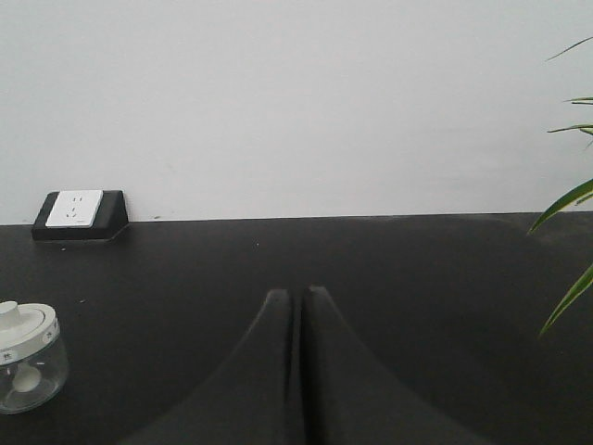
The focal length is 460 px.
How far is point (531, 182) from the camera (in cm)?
88.2
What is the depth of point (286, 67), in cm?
81.3
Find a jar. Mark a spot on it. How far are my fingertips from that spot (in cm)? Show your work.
Where the fingertips would meet: pixel (297, 320), depth ≈ 12.0 cm
Jar: pixel (28, 357), depth ≈ 41.9 cm
Ahead = object depth - fingertip depth = 41.9 - 12.0 = 29.9 cm
Right of the fingertips ≈ -24.6 cm
Down from the fingertips ≈ 10.8 cm
Distance = sqrt(ahead^2 + right^2 + down^2) = sqrt(29.9^2 + (-24.6)^2 + 10.8^2) = 40.2 cm
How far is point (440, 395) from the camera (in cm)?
43.5
